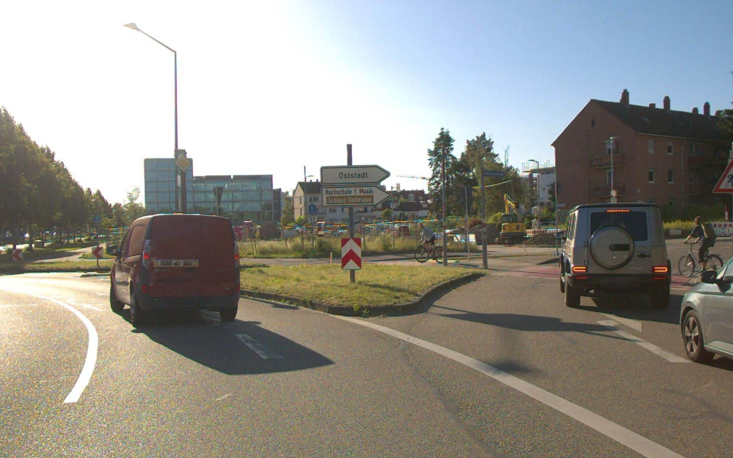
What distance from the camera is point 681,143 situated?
232 ft

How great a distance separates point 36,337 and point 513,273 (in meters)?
15.0

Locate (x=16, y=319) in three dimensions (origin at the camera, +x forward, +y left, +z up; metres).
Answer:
(11.77, 6.00, -1.49)

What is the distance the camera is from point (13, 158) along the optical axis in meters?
51.6

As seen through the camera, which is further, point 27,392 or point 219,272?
point 219,272

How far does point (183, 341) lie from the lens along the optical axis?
942cm

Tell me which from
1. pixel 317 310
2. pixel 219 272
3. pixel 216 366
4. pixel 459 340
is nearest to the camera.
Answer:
pixel 216 366

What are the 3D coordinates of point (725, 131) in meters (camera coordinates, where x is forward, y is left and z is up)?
(66.50, -34.25, 8.86)

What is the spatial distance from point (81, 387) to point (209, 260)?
4444 millimetres

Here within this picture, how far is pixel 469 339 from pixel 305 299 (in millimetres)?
5883

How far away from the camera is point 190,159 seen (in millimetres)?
22800

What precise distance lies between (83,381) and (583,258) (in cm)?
938

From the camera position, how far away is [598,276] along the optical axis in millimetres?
12991

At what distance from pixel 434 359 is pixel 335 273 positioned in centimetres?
1299

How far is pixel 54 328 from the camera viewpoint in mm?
10545

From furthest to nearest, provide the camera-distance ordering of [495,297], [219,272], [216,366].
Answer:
[495,297] → [219,272] → [216,366]

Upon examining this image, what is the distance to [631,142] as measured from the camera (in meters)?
66.4

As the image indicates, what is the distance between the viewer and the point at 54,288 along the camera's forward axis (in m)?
18.7

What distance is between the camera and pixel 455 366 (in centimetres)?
768

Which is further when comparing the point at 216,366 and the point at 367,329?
the point at 367,329

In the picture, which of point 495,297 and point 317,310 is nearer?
point 317,310

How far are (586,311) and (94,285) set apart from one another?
565 inches

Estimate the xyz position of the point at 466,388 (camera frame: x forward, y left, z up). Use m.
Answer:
(6.60, -0.95, -1.45)
